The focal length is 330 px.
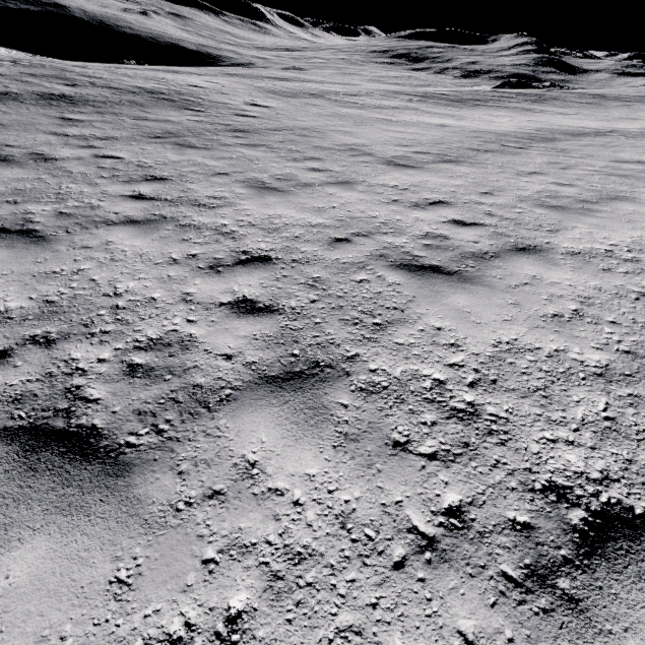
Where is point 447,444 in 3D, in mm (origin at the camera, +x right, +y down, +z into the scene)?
(890, 868, 2314)

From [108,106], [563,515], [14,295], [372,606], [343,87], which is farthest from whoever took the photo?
[343,87]

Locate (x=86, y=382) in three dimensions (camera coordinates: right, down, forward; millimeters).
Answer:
(-1958, 498, 2705)

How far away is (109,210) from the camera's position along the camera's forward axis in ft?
18.0

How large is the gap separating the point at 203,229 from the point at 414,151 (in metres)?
8.01

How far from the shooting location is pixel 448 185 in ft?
24.2

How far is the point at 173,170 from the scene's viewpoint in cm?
735

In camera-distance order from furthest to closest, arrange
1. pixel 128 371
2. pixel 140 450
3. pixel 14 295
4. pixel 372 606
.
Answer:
pixel 14 295
pixel 128 371
pixel 140 450
pixel 372 606

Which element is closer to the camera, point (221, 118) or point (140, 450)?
point (140, 450)

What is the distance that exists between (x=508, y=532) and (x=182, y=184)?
7.42 metres

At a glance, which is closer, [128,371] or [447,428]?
[447,428]

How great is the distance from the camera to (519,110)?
23407mm

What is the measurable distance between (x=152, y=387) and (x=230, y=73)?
7092 centimetres

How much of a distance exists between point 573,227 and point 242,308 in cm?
577

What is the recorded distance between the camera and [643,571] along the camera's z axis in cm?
172

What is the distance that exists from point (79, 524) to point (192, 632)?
93cm

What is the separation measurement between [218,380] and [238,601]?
1.53 metres

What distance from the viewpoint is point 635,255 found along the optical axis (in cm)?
465

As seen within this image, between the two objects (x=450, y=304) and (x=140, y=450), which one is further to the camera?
(x=450, y=304)

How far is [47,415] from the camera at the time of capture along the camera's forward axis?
96.6 inches

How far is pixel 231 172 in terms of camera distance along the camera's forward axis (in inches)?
295

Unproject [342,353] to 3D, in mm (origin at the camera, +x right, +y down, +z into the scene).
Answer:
(193, 298, 3076)

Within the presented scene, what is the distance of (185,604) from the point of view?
5.35ft
